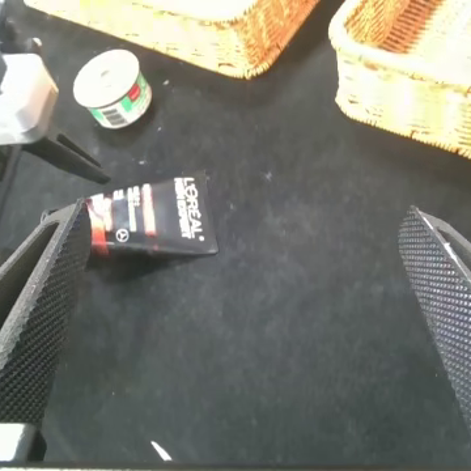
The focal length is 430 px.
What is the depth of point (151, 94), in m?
0.41
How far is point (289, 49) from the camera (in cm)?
37.8
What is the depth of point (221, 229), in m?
0.33
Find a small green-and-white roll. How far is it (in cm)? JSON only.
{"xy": [114, 89], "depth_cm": 38.2}
